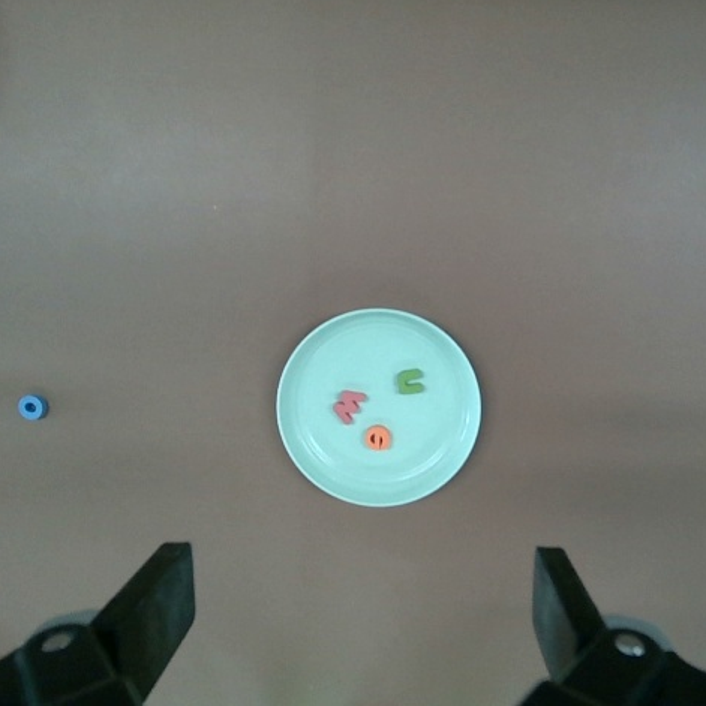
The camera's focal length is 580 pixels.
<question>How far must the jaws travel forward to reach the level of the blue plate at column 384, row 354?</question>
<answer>41.6 cm</answer>
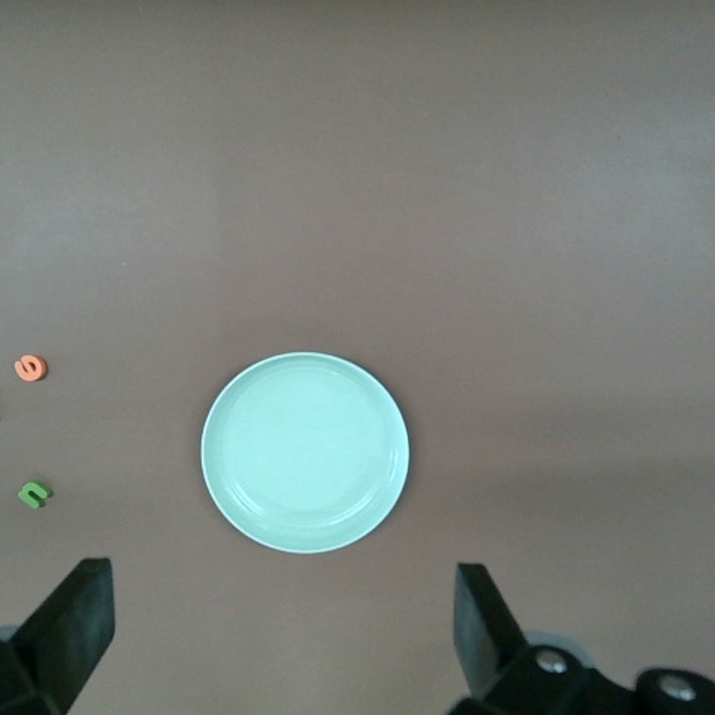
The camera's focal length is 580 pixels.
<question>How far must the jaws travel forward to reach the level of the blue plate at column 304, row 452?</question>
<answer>40.8 cm</answer>
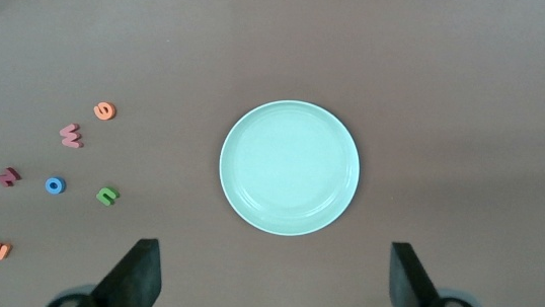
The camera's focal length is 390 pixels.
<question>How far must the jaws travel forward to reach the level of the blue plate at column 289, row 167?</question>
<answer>40.8 cm</answer>
